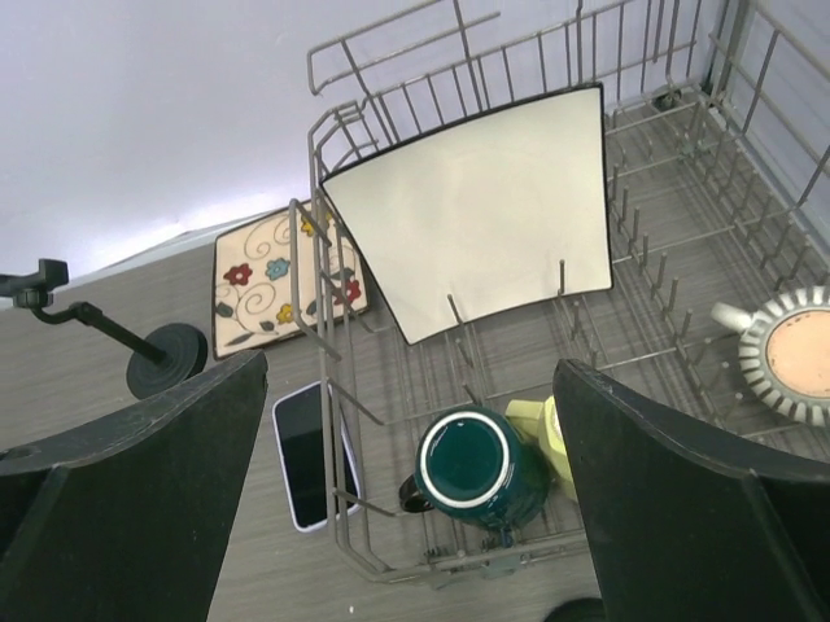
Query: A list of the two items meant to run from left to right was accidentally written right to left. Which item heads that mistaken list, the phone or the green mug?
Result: the green mug
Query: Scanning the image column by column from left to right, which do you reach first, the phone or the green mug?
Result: the phone
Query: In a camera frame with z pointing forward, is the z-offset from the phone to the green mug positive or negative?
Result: negative
